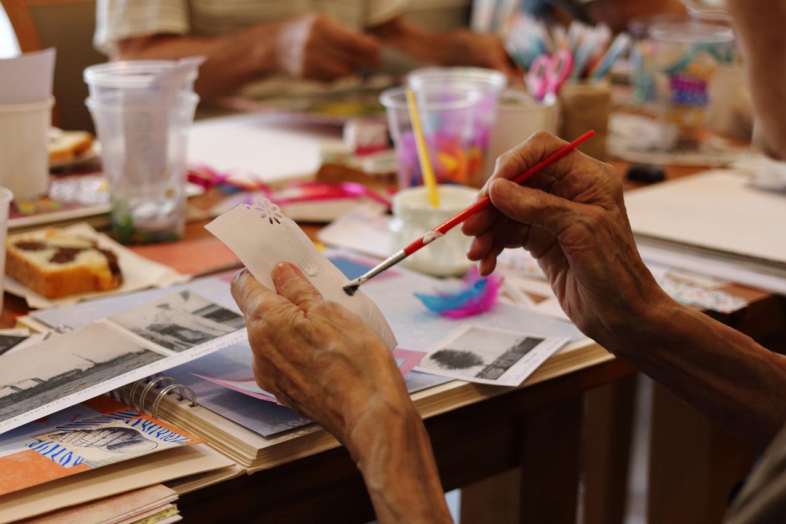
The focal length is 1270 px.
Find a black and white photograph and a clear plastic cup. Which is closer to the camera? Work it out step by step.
Black and white photograph: pixel (489, 355), depth: about 77.3 cm
Clear plastic cup: pixel (145, 163), depth: about 96.4 cm
Compare the depths: 77.3 < 96.4
Answer: black and white photograph
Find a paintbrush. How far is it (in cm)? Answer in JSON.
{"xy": [460, 216], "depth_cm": 75.1}
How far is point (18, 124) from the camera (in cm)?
95.3
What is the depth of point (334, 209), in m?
1.048
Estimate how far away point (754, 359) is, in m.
0.763
